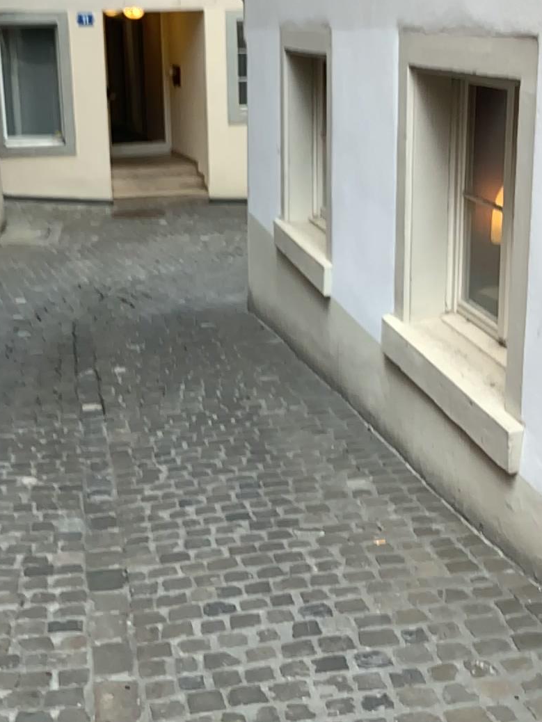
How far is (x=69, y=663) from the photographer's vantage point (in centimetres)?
295

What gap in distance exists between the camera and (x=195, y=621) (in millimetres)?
3164

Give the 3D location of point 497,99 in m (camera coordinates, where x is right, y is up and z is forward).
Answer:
(0.90, 1.04, 4.40)

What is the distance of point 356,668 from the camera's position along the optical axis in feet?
9.39

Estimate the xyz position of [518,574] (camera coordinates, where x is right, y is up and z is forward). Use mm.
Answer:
(729, -627, 3359)

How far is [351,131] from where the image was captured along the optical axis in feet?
15.6

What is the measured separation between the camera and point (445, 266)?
4502 millimetres

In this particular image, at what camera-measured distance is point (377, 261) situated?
4.54 metres

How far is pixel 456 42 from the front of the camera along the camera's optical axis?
4.08 m

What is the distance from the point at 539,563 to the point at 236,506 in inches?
45.3

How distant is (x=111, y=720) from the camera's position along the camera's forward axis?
2682 mm

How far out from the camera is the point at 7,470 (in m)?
4.48

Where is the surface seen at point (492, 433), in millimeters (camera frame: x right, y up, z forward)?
(712, -232, 3626)
